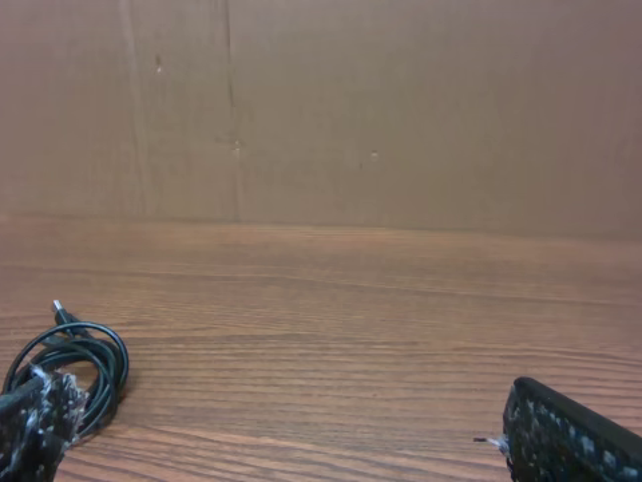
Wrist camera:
estimated depth of the spot at pixel (x=186, y=350) ... 0.39 m.
estimated depth of the spot at pixel (x=470, y=272) ... 0.52 m.
estimated depth of the spot at pixel (x=335, y=89) ... 0.57 m.
estimated depth of the spot at pixel (x=185, y=305) ... 0.45 m.
estimated depth of the spot at pixel (x=216, y=402) ... 0.33 m.
estimated depth of the spot at pixel (x=446, y=31) ... 0.53 m.
the spot at pixel (x=137, y=123) depth (from camera) ... 0.60 m.
